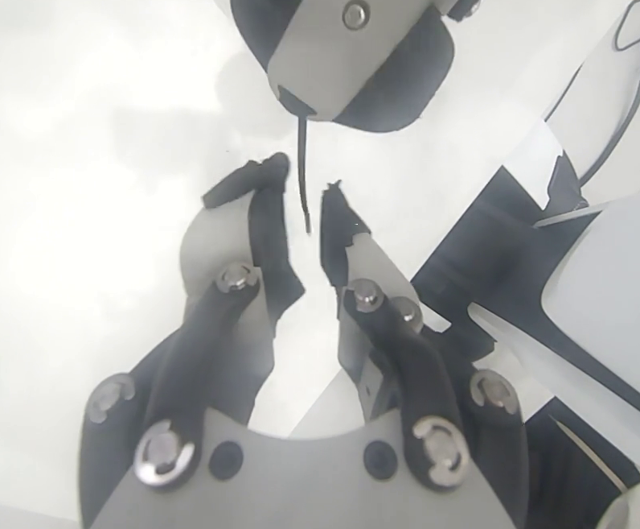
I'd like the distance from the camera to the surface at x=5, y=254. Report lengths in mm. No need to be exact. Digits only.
230

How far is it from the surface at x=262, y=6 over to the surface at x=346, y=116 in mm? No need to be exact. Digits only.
32

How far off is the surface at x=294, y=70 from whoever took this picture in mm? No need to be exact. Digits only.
74

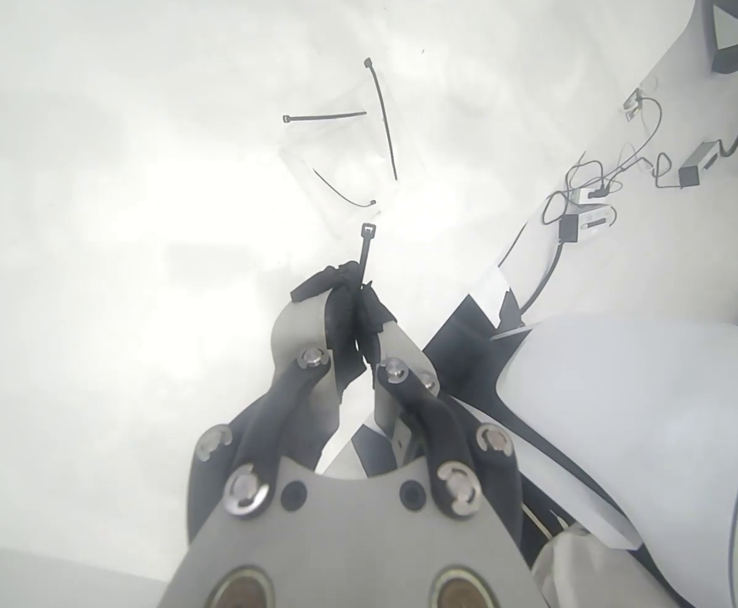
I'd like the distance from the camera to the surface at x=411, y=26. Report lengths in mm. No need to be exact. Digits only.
256

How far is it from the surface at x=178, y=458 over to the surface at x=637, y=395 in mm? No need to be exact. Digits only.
424

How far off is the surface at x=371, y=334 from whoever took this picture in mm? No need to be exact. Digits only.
107

